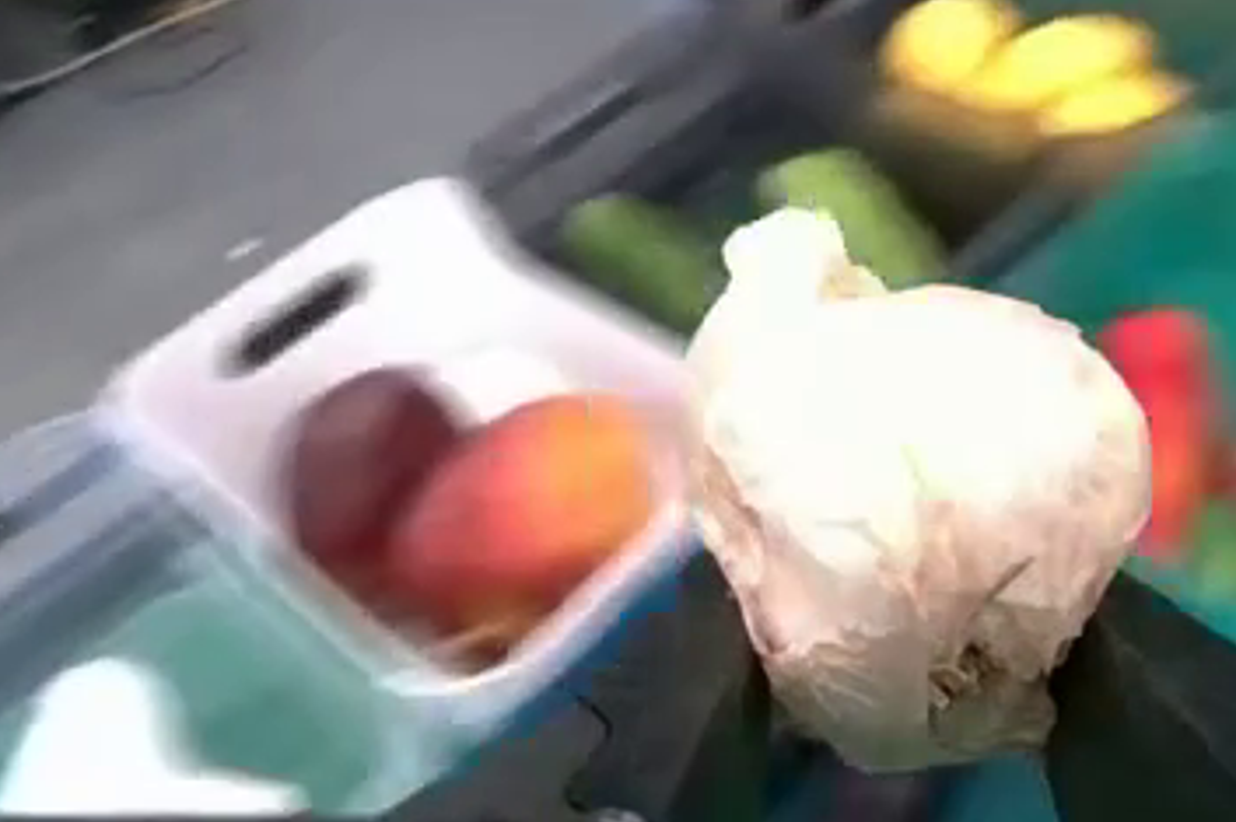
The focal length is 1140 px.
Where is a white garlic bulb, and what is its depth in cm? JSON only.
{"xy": [908, 515], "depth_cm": 8.4}
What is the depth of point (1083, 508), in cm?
8.8
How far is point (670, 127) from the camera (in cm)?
50.2
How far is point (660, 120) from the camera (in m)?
0.496
